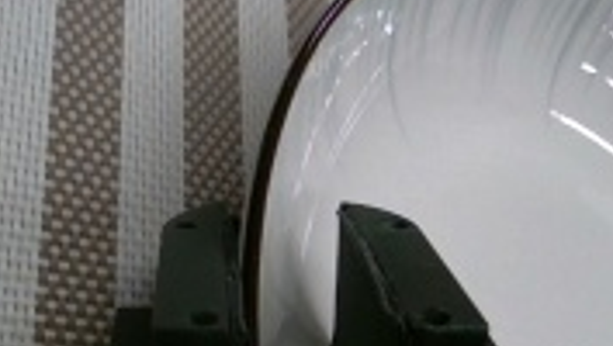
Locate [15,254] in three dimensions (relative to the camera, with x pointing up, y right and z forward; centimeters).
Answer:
(-1.1, -3.9, 9.6)

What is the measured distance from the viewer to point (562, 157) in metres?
0.180

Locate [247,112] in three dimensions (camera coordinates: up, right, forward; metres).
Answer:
(0.010, -0.010, 0.129)

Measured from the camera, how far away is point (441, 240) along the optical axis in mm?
141

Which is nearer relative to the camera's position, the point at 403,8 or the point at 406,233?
the point at 406,233

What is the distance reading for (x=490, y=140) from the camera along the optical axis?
0.167 meters

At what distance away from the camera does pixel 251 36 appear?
0.453 ft

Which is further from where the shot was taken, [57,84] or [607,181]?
[607,181]

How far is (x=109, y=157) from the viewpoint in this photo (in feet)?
0.361

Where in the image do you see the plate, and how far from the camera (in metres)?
[593, 264], 0.173 metres

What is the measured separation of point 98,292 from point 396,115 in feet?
0.219

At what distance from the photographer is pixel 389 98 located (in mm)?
141

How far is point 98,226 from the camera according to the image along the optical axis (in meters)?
0.105

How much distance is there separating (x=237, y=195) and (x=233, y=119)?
0.017 m

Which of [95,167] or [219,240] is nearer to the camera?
[219,240]

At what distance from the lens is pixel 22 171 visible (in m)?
0.101

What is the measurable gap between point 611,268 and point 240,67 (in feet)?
0.325

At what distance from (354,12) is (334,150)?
0.072 ft
